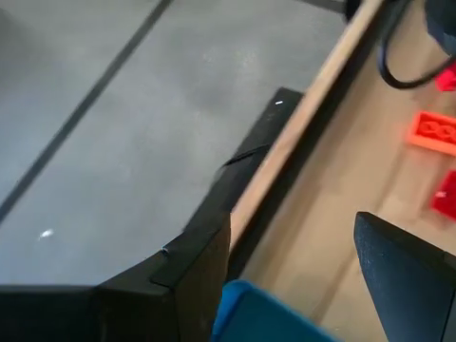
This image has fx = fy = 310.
To reach the orange block @ (448, 134), the hand has to go right.
To be level with the orange block @ (448, 134), the gripper must still advance 22.4 cm.
